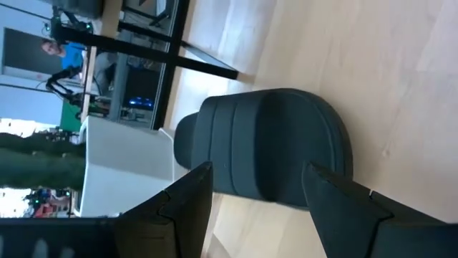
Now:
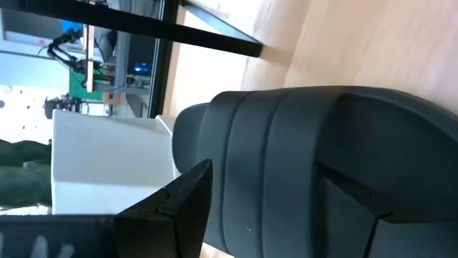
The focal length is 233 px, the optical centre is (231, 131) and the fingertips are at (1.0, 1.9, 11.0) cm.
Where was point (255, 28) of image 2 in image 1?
[233, 61]
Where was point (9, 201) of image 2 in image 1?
[48, 184]
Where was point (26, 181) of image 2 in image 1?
[62, 169]
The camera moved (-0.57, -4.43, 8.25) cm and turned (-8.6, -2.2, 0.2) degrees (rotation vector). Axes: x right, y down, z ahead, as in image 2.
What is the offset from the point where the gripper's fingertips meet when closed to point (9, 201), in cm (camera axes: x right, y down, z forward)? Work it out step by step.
In image 1: (48, 184)
Lens distortion: small
Corrected for the turn = (48, 184) rotated by (8.6, 2.2, -0.2) degrees = (66, 148)
Parallax in x = 66 − 9 = 57 px
Pixels from centre = 66 − 231 = -165 px
Depth = (focal length × move right − pixels from centre × move ahead) / parallax = (233 × (-0.57) − (-165) × 8.25) / 57 = (-132.81 − (-1361.25)) / 57 = 1228.44 / 57 = 21.6 cm
Right of the camera ≈ -20.8 cm
Down from the camera ≈ 6.6 cm
Offset = (right, down, depth) − fingertips = (-20.8, 6.6, 21.6) − (1.0, 1.9, 11.0) = (-21.8, 4.7, 10.6) cm
Between the fingers? no
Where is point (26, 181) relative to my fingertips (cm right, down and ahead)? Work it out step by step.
In image 1: (62, 169)
Lens distortion: small
Corrected for the turn = (62, 169) rotated by (8.6, 2.2, -0.2) degrees = (77, 134)
Parallax in x = 77 − 26 = 51 px
Pixels from centre = 77 − 231 = -154 px
Depth = (focal length × move right − pixels from centre × move ahead) / parallax = (233 × (-0.57) − (-154) × 8.25) / 51 = (-132.81 − (-1270.5)) / 51 = 1137.69 / 51 = 22.3 cm
Right of the camera ≈ -19.9 cm
Down from the camera ≈ 4.9 cm
Offset = (right, down, depth) − fingertips = (-19.9, 4.9, 22.3) − (1.0, 1.9, 11.0) = (-20.9, 3.0, 11.3) cm
Between the fingers? no
